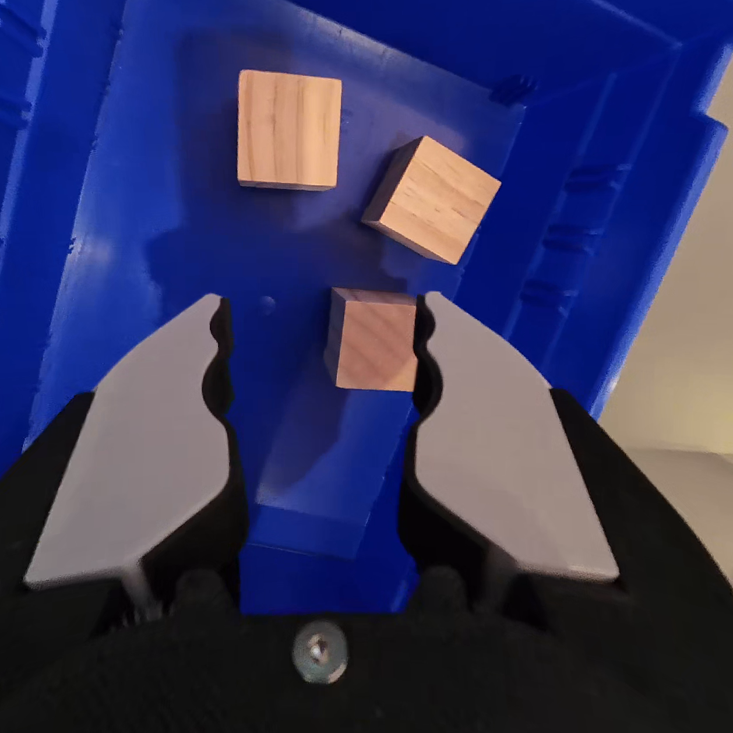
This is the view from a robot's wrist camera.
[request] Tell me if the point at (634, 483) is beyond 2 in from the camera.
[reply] yes
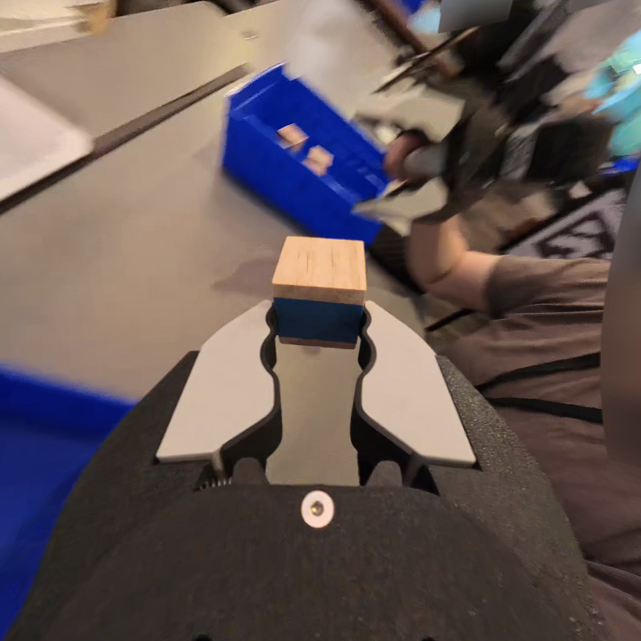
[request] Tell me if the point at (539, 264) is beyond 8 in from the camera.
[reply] yes
